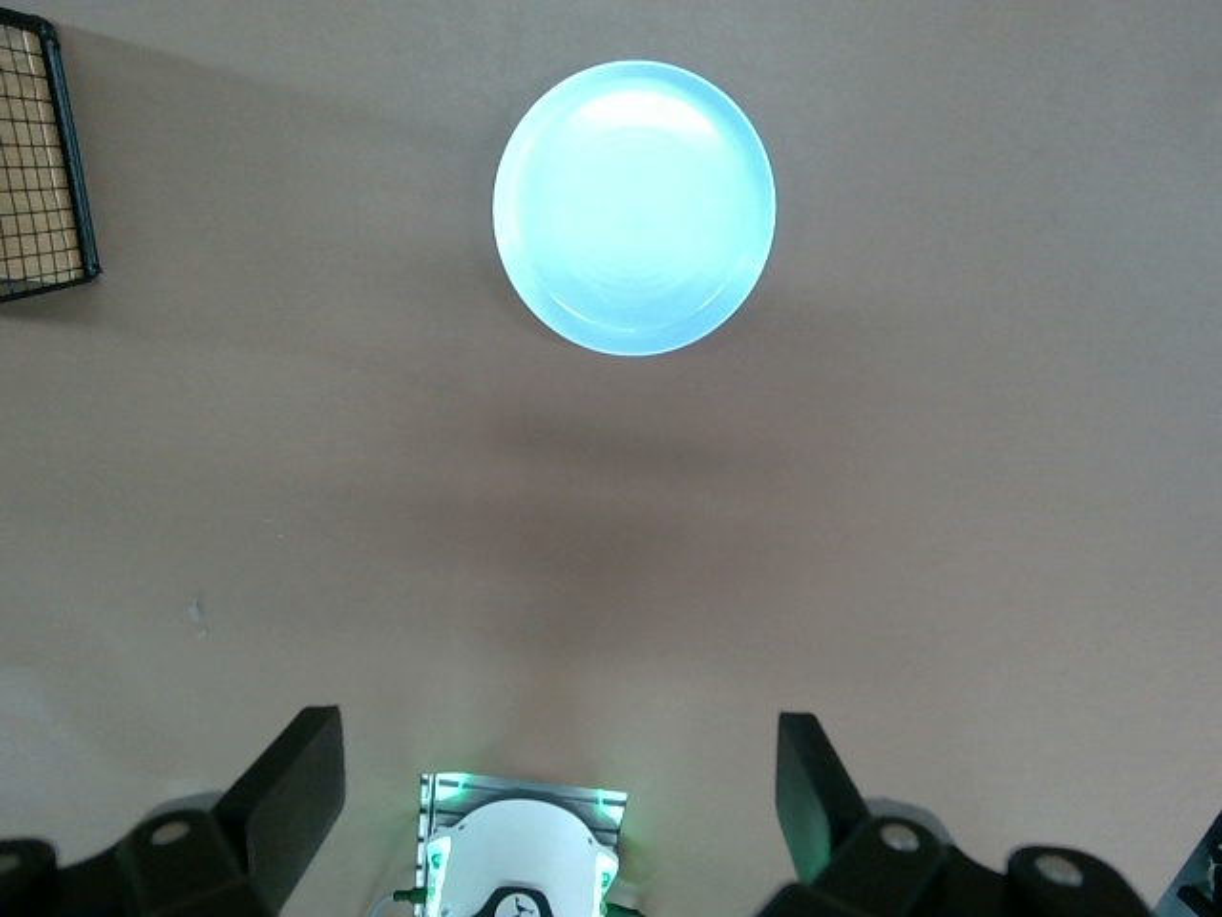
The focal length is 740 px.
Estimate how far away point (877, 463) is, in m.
0.571
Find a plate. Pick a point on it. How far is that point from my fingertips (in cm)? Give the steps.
Where the fingertips would meet: at (567, 730), depth ≈ 16.4 cm
Plate: at (634, 195), depth ≈ 49.4 cm
Forward = object depth - fingertip depth = 49.4 - 16.4 = 33.0 cm
Right of the fingertips ≈ 2.3 cm
Down from the fingertips ≈ -23.8 cm
Total distance = √(forward² + right² + down²) = √(33.0² + 2.3² + (-23.8)²) = 40.8 cm
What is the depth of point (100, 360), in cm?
53.7
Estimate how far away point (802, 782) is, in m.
0.126
